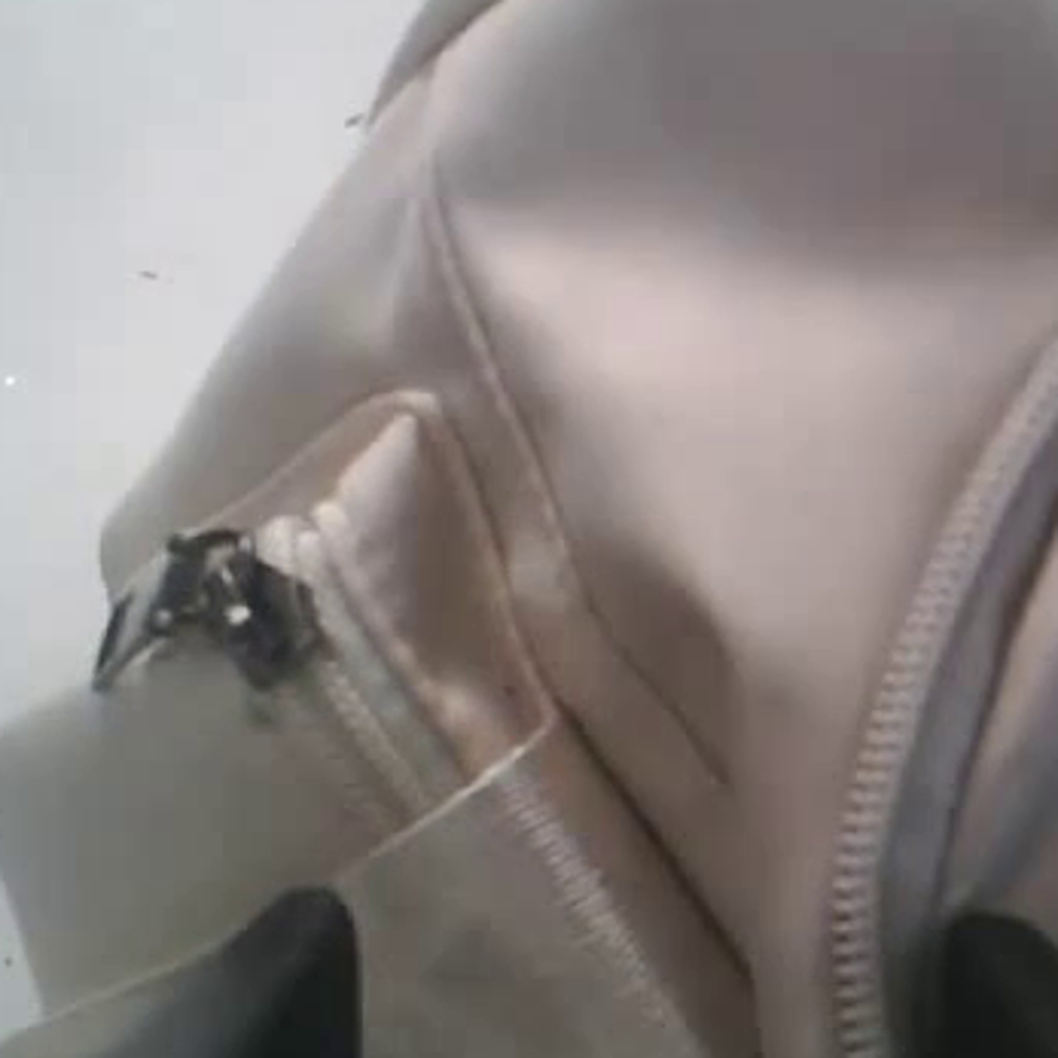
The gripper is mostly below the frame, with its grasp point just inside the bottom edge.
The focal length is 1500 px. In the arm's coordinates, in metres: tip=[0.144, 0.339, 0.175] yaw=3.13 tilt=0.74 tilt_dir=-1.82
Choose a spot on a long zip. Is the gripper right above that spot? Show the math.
Long zip: pixel (907, 721)
Going straight down, the gripper lands at: (647, 1023)
Offset right in the image: about 0.016 m
Offset up in the image: about 0.021 m
Image right, in the arm's axes = (cos(yaw), sin(yaw)) = (cos(3.13), sin(3.13)) = (-1.000, 0.012)
Image up, in the arm's axes = (-sin(yaw), cos(yaw)) = (-0.012, -1.000)
Move = offset right * image right + offset up * image up = 0.016 * (-1.000, 0.012) + 0.021 * (-0.012, -1.000) = (-0.016, -0.021) m
Target = tip + move = (0.144, 0.339) + (-0.016, -0.021) = (0.128, 0.318) m
Distance to move = sqrt((-0.016)^2 + (-0.021)^2) = 0.026 m
Lined up (within 0.02 m)? 0.026 >= 0.02, so no
